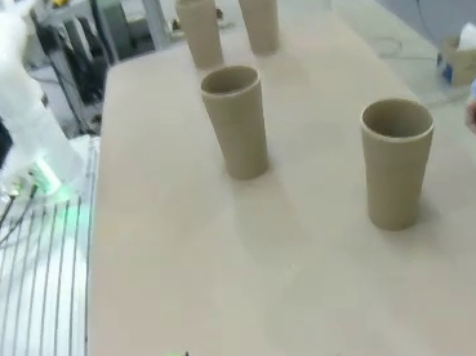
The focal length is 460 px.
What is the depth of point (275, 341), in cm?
52.5
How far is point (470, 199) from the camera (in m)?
0.634
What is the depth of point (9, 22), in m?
0.771
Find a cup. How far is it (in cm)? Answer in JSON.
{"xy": [391, 176], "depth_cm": 53.4}
